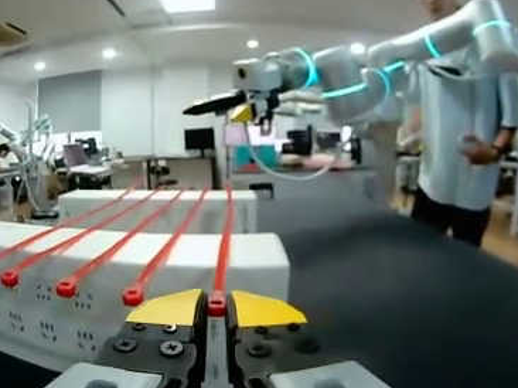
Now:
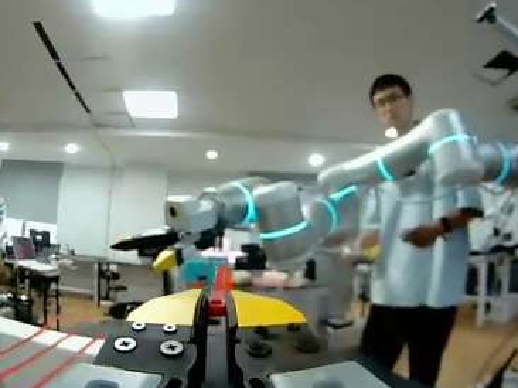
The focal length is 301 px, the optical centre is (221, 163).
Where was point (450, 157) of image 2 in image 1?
[493, 40]
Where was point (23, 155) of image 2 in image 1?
[60, 70]
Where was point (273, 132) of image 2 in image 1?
[314, 20]
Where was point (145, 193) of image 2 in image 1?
[187, 88]
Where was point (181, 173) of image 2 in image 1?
[223, 65]
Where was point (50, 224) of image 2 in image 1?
[95, 131]
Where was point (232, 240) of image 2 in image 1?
[278, 128]
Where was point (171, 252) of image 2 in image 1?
[245, 106]
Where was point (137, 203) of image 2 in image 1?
[181, 98]
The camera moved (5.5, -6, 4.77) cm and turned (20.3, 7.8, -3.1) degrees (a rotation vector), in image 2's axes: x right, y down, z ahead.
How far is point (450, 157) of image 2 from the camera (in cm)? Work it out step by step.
Match in image 1: (493, 40)
Lens distortion: too large to triangulate
Estimated depth ~ 55.3 cm
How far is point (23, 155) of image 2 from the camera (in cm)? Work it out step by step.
Match in image 1: (60, 70)
Lens distortion: too large to triangulate
Estimated depth ~ 492.2 cm
